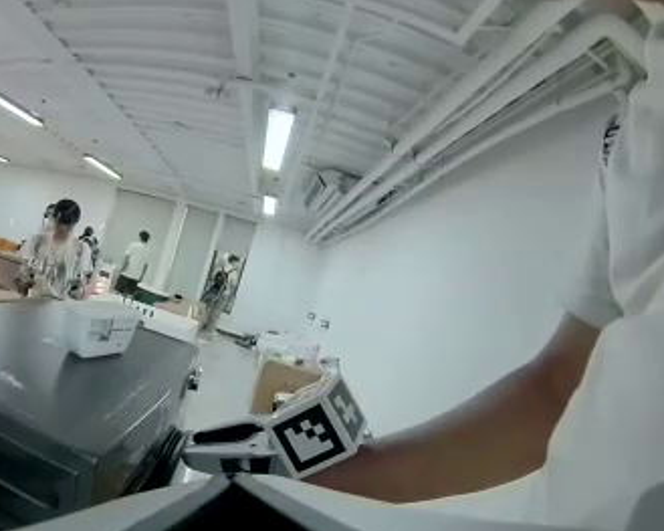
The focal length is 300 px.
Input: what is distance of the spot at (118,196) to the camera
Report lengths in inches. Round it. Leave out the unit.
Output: 163
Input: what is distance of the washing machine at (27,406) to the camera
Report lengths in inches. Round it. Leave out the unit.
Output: 8
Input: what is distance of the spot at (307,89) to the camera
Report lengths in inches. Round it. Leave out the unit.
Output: 92
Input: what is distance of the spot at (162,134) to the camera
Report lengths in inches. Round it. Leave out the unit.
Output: 140
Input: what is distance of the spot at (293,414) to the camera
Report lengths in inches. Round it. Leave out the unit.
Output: 10
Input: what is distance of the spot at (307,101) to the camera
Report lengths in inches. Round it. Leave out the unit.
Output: 85
